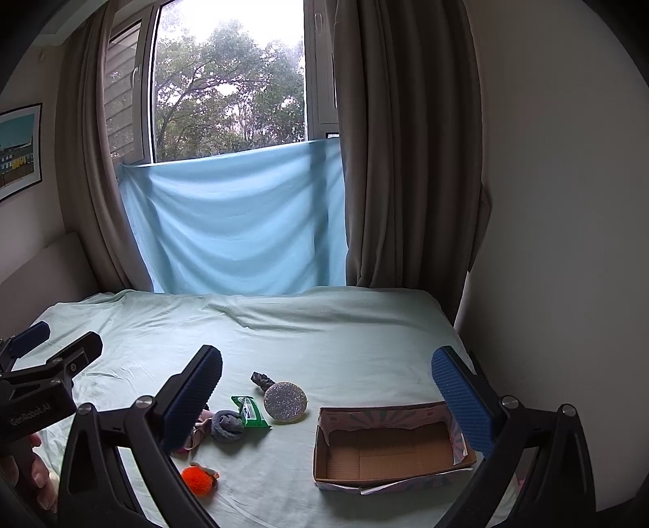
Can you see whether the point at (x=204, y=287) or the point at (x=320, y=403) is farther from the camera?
The point at (x=204, y=287).
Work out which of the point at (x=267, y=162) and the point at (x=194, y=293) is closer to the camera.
The point at (x=267, y=162).
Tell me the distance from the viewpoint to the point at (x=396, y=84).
657 mm.
